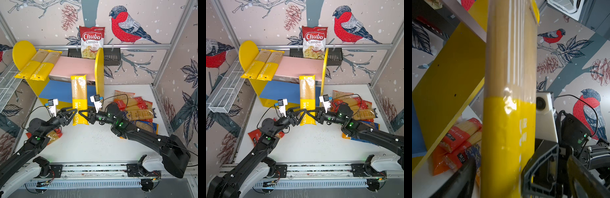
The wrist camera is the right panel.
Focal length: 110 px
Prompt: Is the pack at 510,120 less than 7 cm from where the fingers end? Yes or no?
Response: yes

